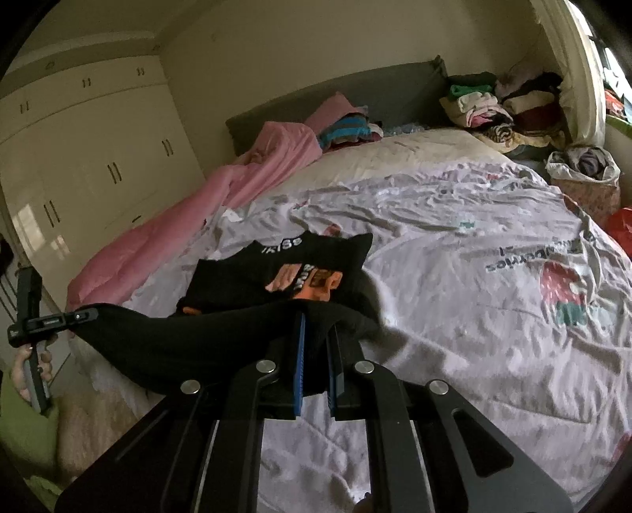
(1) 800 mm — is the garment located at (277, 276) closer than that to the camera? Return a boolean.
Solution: true
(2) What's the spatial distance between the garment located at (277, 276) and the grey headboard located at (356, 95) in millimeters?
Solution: 1916 mm
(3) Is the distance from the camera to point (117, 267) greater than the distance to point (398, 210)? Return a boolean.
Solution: true
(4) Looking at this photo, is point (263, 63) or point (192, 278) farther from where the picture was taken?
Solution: point (263, 63)
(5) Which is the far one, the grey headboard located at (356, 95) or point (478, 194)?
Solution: the grey headboard located at (356, 95)
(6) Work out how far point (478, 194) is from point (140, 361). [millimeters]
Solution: 662 mm
